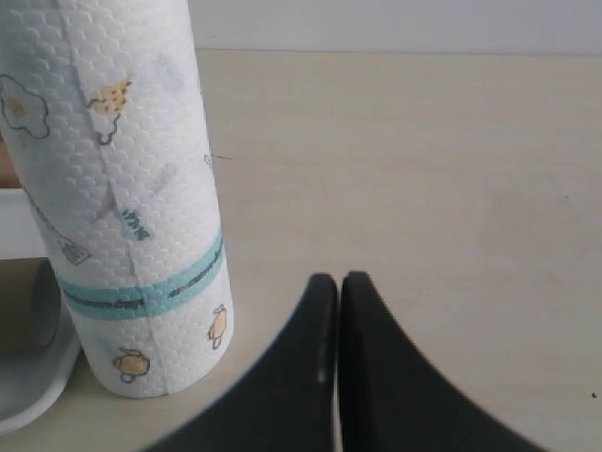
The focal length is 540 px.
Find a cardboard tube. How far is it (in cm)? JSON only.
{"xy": [29, 297], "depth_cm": 29.0}
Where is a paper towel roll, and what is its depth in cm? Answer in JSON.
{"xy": [101, 114], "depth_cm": 20.1}
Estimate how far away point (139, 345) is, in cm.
26.7
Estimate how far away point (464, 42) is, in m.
0.66
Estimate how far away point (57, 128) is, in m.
0.20
